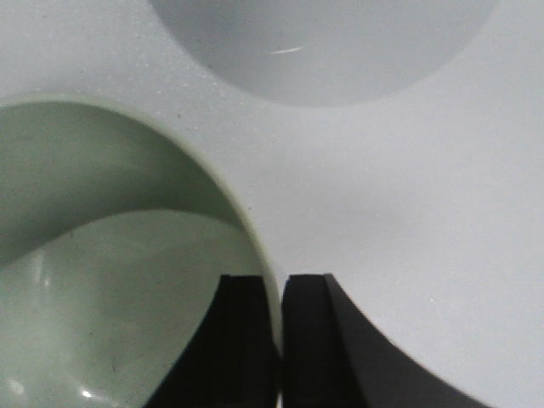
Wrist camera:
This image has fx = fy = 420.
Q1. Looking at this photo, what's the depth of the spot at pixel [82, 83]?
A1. 19.1 cm.

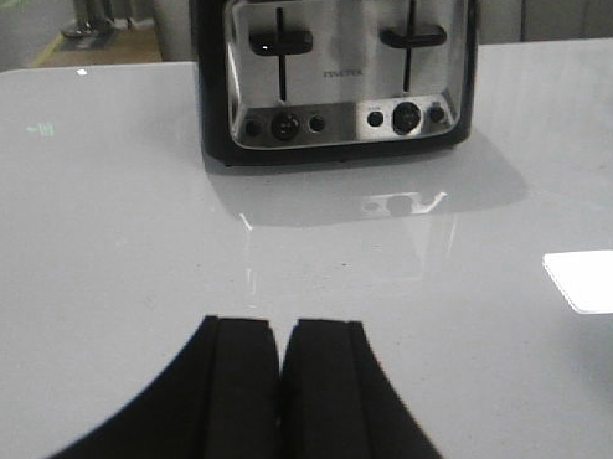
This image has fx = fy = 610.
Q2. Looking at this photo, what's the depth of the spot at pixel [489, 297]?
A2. 42.7 cm.

